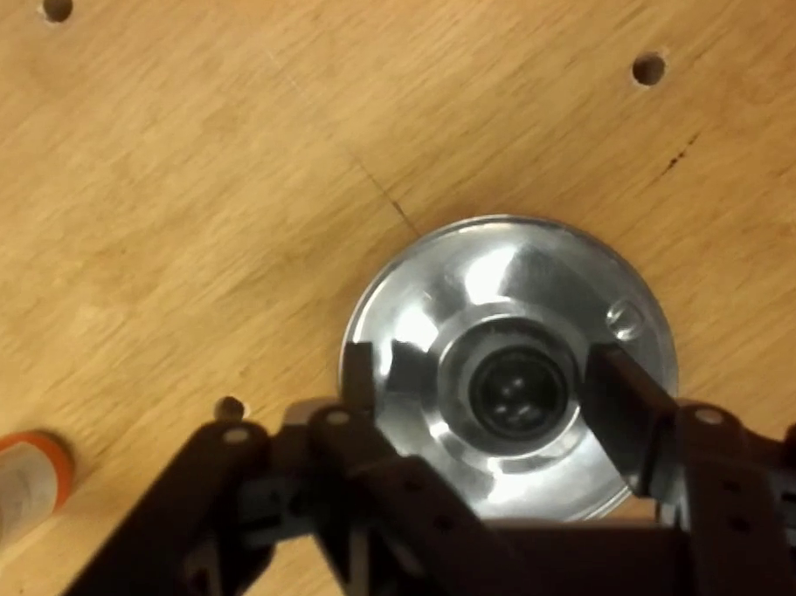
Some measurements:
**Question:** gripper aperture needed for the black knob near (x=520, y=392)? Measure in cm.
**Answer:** roughly 2.4 centimeters

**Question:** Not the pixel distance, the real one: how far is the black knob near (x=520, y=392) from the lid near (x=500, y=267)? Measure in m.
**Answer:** Roughly 0.035 meters.

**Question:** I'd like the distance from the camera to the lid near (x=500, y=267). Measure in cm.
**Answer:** I'd say 17.9 centimeters.

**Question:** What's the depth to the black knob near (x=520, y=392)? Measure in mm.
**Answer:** Somewhere near 173 millimeters.

